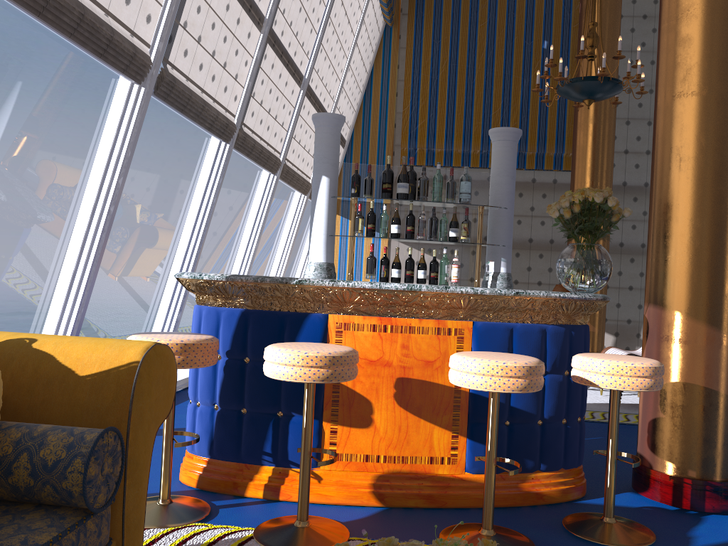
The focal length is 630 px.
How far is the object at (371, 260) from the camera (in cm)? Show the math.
Opposite edges: (373, 243), (370, 281)
True span ≈ 26.0 cm
Apparent span = sqrt((373 - 370)^2 + (281 - 243)^2) = 38 px
Distance from the camera = focal length * true span / apparent span = 630 * 26.0 / 38 = 431.1 cm
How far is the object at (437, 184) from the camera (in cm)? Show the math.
Opposite edges: (439, 162), (436, 202)
True span ≈ 26.8 cm
Apparent span = sqrt((439 - 436)^2 + (202 - 162)^2) = 40 px
Distance from the camera = focal length * true span / apparent span = 630 * 26.8 / 40 = 422.1 cm
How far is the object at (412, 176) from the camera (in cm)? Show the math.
Opposite edges: (412, 156), (413, 200)
True span ≈ 29.8 cm
Apparent span = sqrt((413 - 412)^2 + (200 - 156)^2) = 44 px
Distance from the camera = focal length * true span / apparent span = 630 * 29.8 / 44 = 426.7 cm
